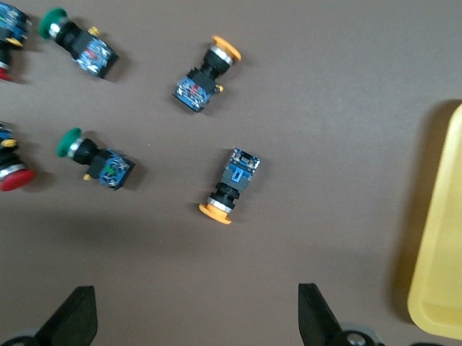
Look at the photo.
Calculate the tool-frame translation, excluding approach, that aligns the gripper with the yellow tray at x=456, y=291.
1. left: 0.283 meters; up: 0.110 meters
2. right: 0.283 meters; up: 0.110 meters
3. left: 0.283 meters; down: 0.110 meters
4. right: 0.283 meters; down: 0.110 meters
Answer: 4
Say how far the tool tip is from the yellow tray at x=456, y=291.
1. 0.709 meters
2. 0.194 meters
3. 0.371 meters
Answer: 3
